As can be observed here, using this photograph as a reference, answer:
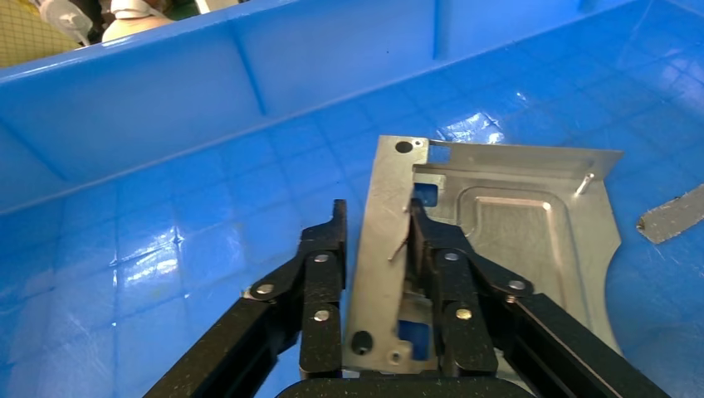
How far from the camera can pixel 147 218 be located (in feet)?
0.816

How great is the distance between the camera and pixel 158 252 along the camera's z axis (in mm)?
230

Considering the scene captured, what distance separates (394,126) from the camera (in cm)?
27.6

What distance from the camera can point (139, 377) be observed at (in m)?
0.184
